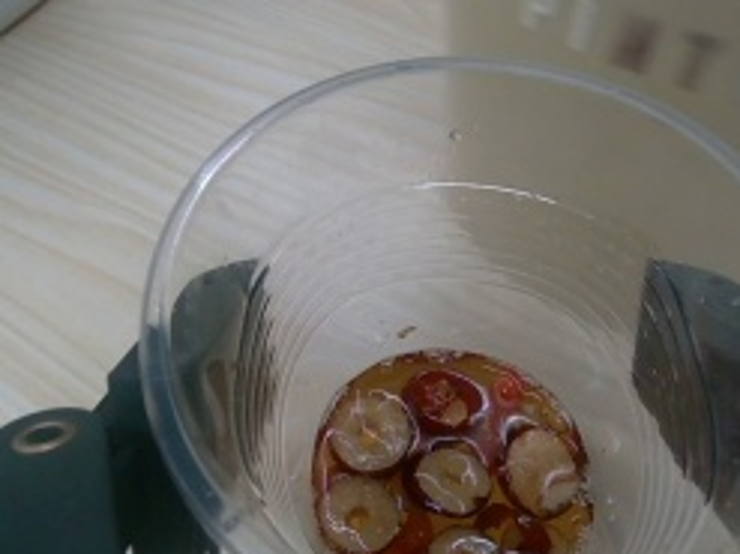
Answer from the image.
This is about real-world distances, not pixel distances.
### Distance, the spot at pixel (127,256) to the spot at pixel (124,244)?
roughly 0.5 centimeters

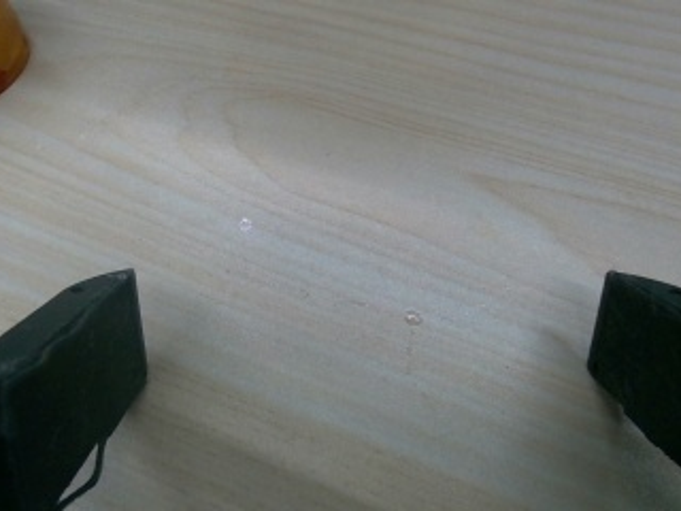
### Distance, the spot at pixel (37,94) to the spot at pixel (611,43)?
roughly 17.2 centimeters

